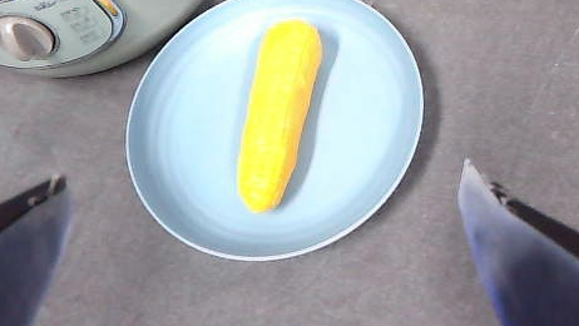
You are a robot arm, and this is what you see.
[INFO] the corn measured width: 36 mm
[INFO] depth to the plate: 407 mm
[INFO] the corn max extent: 128 mm
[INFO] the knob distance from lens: 373 mm
